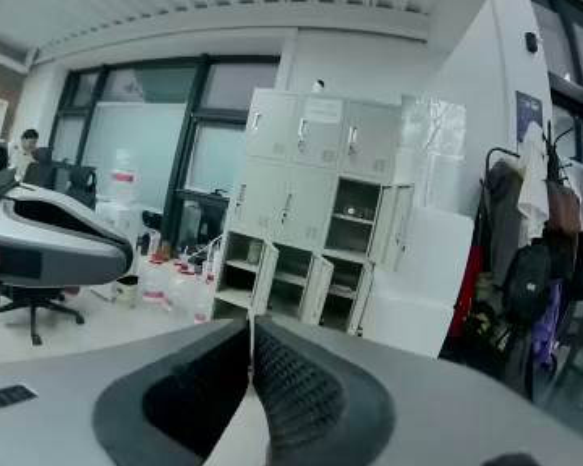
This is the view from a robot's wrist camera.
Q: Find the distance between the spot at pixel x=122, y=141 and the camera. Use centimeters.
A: approx. 245 centimeters
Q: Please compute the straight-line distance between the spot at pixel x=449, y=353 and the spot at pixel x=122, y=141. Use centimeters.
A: approx. 389 centimeters
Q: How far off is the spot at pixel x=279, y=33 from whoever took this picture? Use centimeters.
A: approx. 181 centimeters
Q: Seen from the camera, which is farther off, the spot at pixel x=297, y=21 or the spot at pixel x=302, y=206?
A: the spot at pixel x=297, y=21
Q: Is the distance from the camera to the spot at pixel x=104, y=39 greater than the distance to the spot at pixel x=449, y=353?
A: yep
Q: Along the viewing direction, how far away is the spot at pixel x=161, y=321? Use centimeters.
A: approx. 182 centimeters
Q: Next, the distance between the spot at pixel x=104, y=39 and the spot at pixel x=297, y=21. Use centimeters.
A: approx. 254 centimeters
